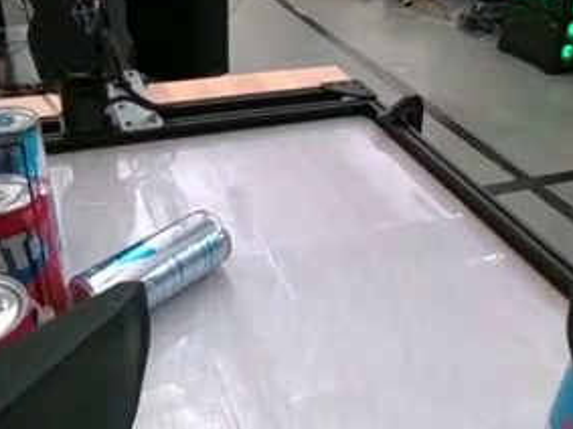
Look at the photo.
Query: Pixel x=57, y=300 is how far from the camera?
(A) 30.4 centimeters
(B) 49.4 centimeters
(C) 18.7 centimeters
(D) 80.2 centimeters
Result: B
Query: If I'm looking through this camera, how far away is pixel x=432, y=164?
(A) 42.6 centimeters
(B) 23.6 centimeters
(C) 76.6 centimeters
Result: C
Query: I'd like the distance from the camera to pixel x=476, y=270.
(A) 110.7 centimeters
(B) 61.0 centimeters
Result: B
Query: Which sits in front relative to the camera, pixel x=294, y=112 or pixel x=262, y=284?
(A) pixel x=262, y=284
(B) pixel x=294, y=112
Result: A
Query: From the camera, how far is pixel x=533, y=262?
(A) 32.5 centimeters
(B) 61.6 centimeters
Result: B
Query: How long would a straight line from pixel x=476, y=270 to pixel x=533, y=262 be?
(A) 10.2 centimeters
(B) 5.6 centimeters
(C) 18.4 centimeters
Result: B
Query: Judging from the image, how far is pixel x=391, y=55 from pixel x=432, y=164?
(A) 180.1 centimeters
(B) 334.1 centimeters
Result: B
